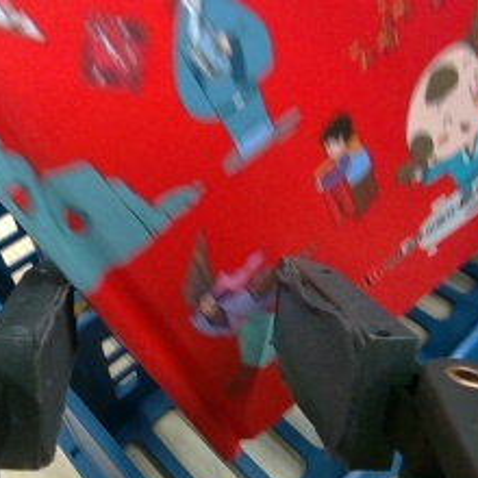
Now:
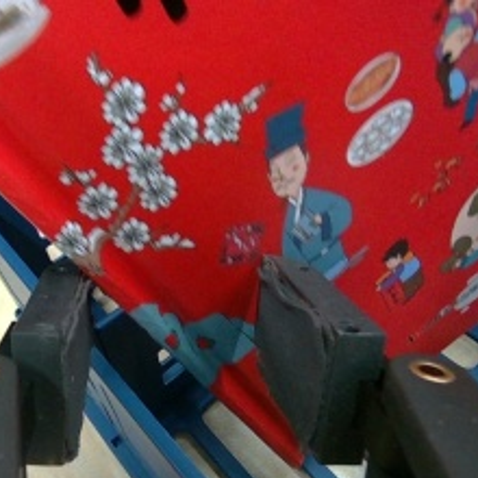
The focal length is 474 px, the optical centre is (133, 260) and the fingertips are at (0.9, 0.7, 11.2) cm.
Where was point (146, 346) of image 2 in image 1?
[99, 360]
